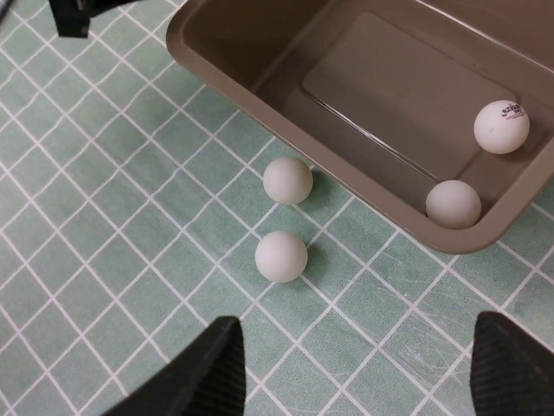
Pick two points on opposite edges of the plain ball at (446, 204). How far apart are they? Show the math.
Real span ≈ 3.9 cm
Edges: (426, 204), (480, 204)
Span in pixels = 480 − 426 = 54 px
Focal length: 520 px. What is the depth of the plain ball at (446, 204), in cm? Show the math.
Distance from the camera = focal length × real span ÷ span in pixels = 520 × 3.9 ÷ 54 = 37.6 cm
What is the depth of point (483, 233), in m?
0.306
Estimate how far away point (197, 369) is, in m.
0.090
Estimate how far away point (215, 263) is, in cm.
43.5
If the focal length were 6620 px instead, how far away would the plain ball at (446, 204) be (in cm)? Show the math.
Distance from the camera = focal length × real span ÷ span in pixels = 6620 × 3.9 ÷ 54 = 478.1 cm
